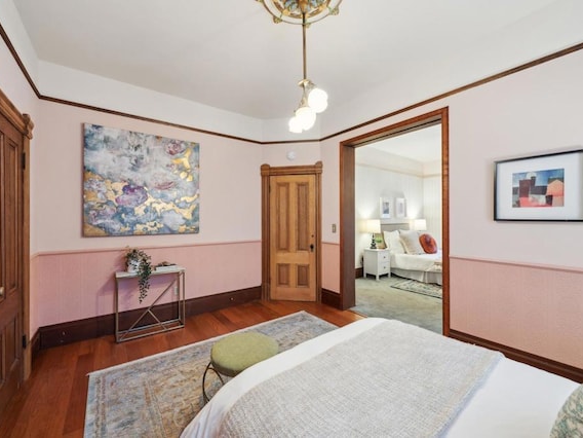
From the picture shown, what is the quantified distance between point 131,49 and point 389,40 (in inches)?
91.3

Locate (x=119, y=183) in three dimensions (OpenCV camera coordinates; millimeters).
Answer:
(-1909, -393, 2915)

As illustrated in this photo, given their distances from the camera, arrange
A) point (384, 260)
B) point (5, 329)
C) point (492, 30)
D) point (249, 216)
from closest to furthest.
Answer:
point (5, 329) < point (492, 30) < point (249, 216) < point (384, 260)

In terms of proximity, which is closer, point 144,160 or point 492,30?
point 492,30

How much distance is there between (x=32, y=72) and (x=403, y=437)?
365cm

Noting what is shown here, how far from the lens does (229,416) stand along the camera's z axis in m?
0.96

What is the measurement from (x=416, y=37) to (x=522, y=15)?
2.44 feet

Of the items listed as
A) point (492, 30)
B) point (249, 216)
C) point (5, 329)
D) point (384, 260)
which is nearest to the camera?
point (5, 329)

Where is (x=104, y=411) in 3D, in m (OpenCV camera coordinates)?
(-1.25, 1.28, 1.75)

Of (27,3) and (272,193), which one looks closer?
(27,3)

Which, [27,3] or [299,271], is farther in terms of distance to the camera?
[299,271]

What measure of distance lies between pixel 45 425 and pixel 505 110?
3991mm

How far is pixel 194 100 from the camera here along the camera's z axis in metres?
3.45

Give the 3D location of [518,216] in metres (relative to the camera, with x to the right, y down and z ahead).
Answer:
(1.82, -0.02, 2.19)

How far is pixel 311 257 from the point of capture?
405 centimetres

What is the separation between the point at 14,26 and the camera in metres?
1.90

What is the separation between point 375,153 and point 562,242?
434cm

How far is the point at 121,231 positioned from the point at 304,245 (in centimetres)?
239

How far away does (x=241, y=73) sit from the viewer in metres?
2.85

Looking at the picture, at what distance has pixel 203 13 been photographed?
200cm

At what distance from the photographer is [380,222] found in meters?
5.96

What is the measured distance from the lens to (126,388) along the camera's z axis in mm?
1988

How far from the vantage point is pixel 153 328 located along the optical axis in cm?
307
